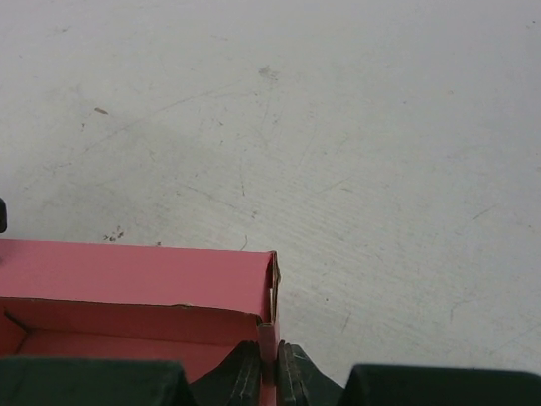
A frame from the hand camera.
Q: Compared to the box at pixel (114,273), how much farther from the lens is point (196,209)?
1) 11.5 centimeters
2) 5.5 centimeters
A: 1)
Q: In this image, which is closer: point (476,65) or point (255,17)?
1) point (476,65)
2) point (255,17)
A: 1)
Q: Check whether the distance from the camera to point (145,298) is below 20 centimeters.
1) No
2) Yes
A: 2)
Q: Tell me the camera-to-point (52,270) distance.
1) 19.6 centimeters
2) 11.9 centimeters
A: 2)
